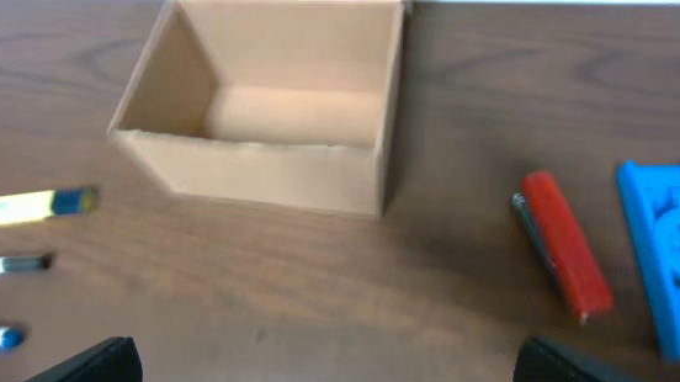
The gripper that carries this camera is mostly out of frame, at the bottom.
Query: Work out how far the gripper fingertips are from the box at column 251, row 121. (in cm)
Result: 33.2 cm
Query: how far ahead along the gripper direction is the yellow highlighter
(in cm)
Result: 26.3 cm
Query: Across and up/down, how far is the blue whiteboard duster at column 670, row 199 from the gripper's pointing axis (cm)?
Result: right: 25.0 cm, down: 3.4 cm
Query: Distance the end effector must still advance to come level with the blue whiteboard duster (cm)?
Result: 19.7 cm
